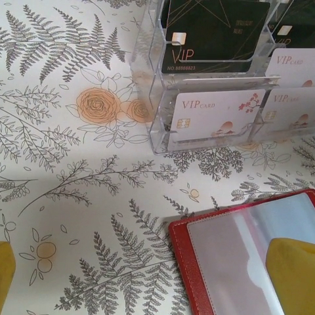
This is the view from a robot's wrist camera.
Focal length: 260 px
* **the black card located at (212, 36) left or right of hand:** right
* **tool tip to the black card located at (212, 36) along axis (centimetres):** 15
